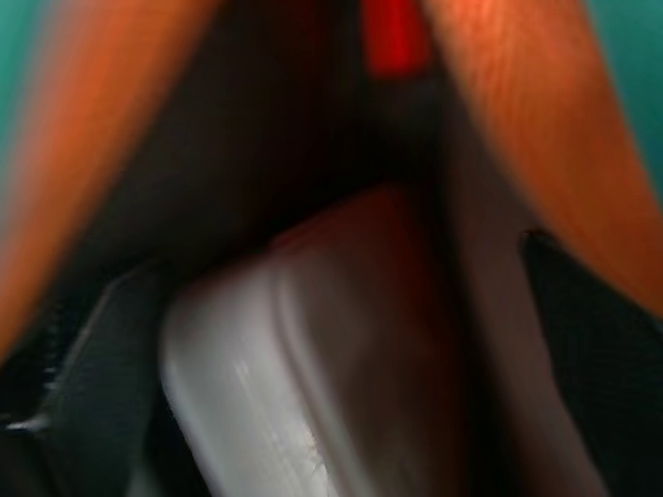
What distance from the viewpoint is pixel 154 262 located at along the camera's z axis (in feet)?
0.289

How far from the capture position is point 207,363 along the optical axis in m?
0.090

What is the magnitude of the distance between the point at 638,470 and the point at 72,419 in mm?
74

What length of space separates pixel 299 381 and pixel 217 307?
19mm

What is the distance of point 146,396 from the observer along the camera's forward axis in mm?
88

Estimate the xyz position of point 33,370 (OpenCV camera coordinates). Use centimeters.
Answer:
(-3.6, 1.5, 6.0)

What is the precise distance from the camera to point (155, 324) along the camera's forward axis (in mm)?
89

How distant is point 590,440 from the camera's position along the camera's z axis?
3.12 inches

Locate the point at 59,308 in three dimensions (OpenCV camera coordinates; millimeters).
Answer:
(-38, 8, 68)

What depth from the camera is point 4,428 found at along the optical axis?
0.179 ft

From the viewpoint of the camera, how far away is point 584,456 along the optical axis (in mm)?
96

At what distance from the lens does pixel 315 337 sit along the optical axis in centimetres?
9.1

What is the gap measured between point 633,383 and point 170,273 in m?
0.076

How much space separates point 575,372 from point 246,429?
5.5 centimetres

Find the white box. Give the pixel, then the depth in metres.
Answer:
[315,389], 0.089 metres
